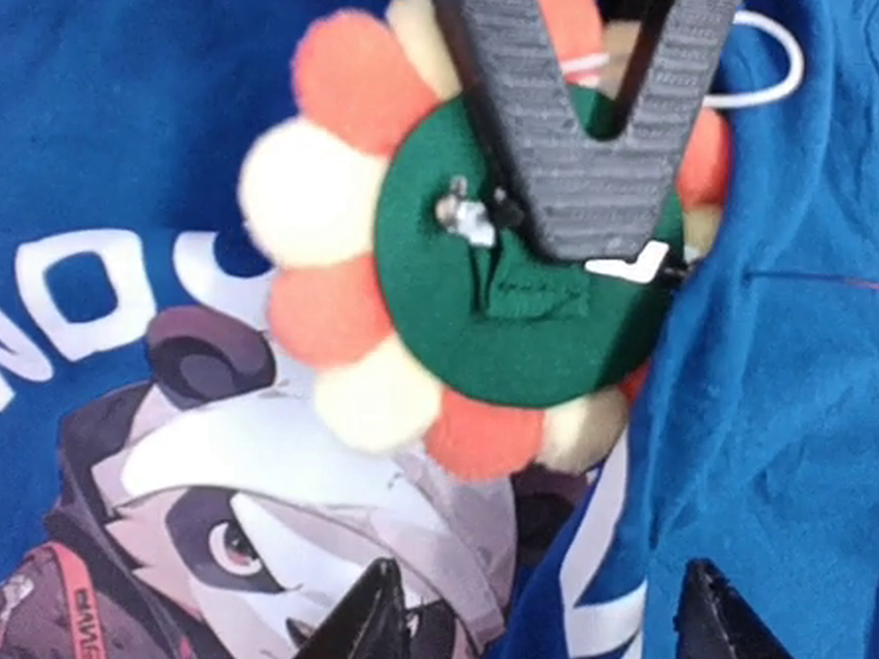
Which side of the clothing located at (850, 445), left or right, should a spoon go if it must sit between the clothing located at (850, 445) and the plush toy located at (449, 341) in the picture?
left

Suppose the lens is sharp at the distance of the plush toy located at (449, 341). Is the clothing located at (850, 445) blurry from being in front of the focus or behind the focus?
behind the focus

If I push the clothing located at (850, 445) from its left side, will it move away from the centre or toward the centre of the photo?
away from the centre

